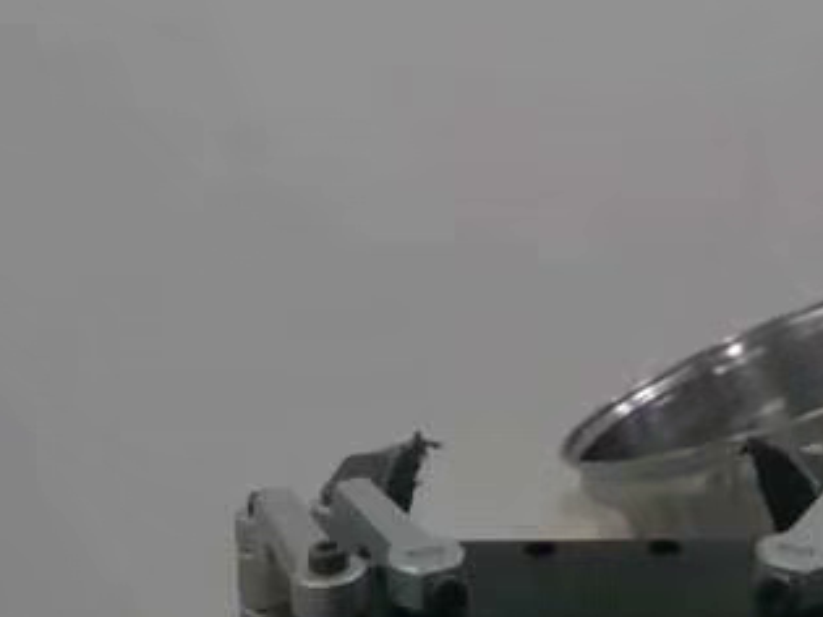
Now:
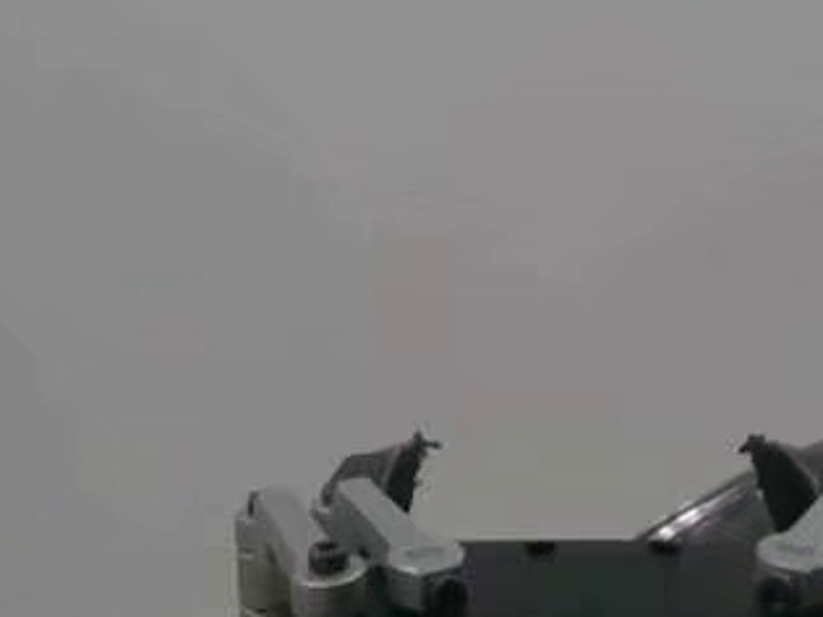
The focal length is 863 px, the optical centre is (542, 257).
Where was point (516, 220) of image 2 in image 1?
[466, 116]
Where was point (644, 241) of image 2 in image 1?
[597, 134]
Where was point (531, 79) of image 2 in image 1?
out of view
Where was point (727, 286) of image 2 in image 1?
[682, 176]
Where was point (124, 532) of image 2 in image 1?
[84, 442]
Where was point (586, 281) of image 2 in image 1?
[540, 175]
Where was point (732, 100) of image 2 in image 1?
out of view
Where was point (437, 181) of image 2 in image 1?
[384, 78]
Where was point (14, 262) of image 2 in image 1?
out of view
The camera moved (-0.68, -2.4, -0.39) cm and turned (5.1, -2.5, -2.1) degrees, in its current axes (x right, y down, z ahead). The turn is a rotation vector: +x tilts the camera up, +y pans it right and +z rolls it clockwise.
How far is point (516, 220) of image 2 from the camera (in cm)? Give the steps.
Same point in image 1: (466, 116)
Lens distortion: small
Corrected for the turn = (466, 116) rotated by (-5.1, 2.5, 2.1) degrees = (508, 192)
Shift in y = 192 − 220 = -28 px
Pixels from centre = 192 − 257 = -65 px
Depth = (focal length × move down − pixels from centre × move ahead) / shift = (863 × (-2.4) − (-65) × (-0.39)) / (-28) = (-2071.2 − 25.35) / (-28) = -2096.55 / (-28) = 74.9 cm
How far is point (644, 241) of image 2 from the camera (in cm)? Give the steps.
Same point in image 1: (597, 134)
Lens distortion: small
Corrected for the turn = (597, 134) rotated by (-5.1, 2.5, 2.1) degrees = (637, 214)
Shift in y = 214 − 241 = -27 px
Pixels from centre = 214 − 257 = -43 px
Depth = (focal length × move down − pixels from centre × move ahead) / shift = (863 × (-2.4) − (-43) × (-0.39)) / (-27) = (-2071.2 − 16.77) / (-27) = -2087.97 / (-27) = 77.3 cm
